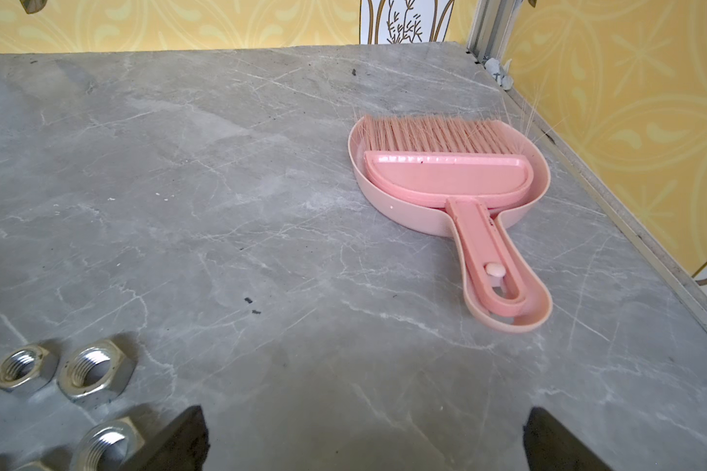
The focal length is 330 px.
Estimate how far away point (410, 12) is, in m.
0.44
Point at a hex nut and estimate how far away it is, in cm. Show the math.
Pixel: (26, 370)
Opposite edges: (3, 358), (49, 381)
Span in pixels = √((49 - 3)² + (381 - 358)²) = 51 px
Actual span ≈ 2.3 cm
Distance from the camera = focal length × actual span / span in pixels = 330 × 2.3 / 51 = 14.9 cm
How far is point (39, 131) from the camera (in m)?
0.27
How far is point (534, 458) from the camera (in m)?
0.09
